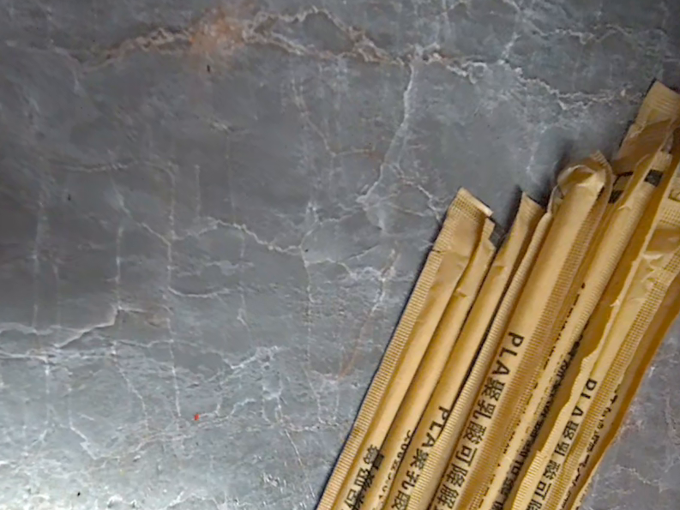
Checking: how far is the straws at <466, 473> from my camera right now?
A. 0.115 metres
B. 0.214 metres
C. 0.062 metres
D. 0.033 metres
B

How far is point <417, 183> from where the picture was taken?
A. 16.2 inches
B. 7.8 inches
B

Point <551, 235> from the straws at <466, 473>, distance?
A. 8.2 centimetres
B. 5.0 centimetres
A

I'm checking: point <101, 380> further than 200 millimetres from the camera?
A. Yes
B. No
B

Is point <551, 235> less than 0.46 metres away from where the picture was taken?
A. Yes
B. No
A

